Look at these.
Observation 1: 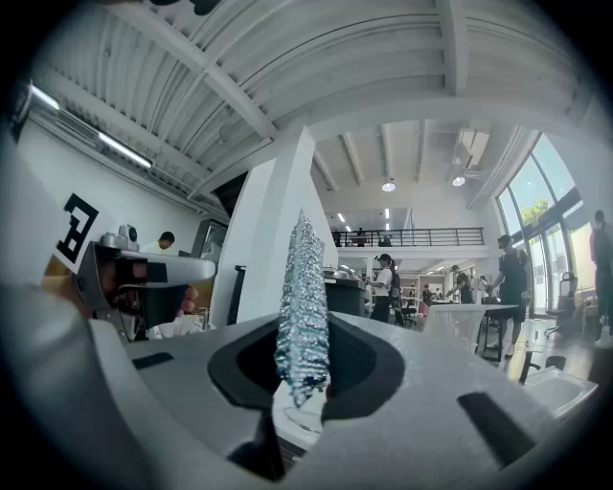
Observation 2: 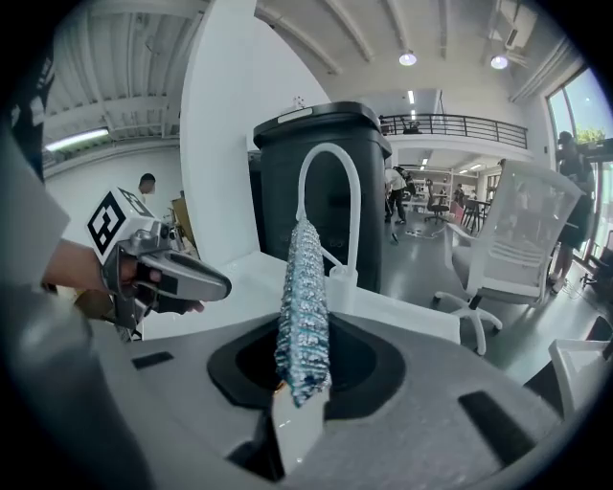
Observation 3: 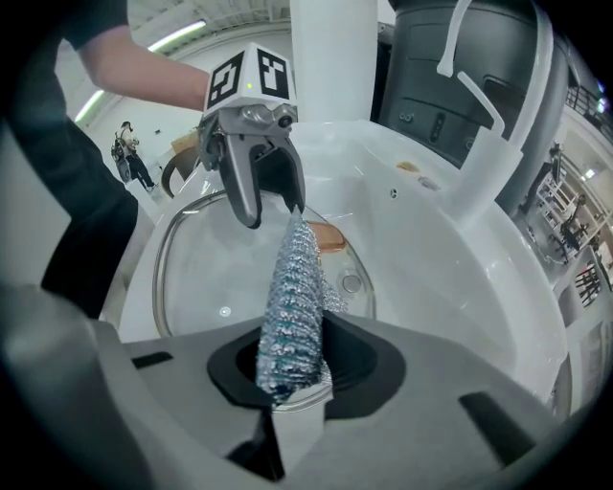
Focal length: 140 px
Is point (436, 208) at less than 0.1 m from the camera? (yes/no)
No.
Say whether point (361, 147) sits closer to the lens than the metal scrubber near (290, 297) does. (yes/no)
No.
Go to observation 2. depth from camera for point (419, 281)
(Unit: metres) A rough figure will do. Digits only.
1.4
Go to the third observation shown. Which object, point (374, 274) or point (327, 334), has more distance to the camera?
point (374, 274)
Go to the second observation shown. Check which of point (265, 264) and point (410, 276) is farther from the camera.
point (410, 276)
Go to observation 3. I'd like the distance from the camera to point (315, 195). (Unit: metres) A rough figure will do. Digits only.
0.3
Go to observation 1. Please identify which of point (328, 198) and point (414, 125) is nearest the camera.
point (414, 125)
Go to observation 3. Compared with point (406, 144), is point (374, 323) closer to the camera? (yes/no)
Yes.
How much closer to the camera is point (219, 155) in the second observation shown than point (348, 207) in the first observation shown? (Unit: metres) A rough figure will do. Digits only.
6.1
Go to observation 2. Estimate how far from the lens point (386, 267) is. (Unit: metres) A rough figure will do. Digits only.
1.7
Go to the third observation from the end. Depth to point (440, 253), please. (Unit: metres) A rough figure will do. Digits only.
4.6
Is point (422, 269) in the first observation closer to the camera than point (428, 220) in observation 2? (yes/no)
No.
